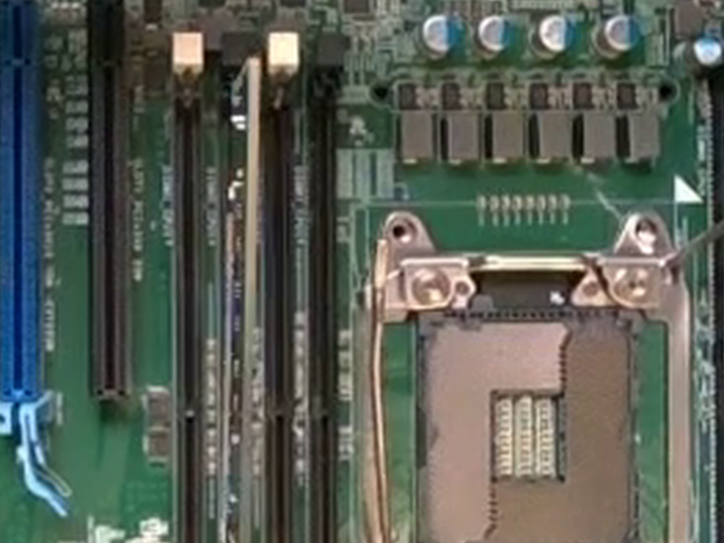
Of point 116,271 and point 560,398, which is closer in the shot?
point 116,271

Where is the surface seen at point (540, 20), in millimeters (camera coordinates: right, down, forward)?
(41, -59, 262)

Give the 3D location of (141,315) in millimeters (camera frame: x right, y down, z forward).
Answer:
(-51, 10, 248)

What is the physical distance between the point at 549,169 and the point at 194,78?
0.086 metres

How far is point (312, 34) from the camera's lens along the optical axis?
0.827 feet

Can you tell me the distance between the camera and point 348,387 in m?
0.256

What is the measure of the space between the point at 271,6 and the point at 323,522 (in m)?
0.119

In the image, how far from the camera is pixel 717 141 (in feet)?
0.884

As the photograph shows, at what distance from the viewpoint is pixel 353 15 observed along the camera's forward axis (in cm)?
25.4

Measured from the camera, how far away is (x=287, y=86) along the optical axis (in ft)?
0.797

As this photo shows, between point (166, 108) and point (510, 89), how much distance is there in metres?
0.080

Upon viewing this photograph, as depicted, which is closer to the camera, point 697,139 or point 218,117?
point 218,117

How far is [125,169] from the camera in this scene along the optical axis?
242mm

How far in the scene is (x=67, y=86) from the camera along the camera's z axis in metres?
0.243

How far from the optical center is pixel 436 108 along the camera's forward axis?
258 millimetres

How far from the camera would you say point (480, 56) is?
0.259 m

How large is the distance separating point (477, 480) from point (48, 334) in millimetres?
104

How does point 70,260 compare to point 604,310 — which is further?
point 604,310

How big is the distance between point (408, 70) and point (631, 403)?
9.2 centimetres

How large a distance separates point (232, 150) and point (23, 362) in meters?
0.068

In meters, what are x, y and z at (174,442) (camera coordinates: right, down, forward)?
(-0.043, 0.039, 0.249)
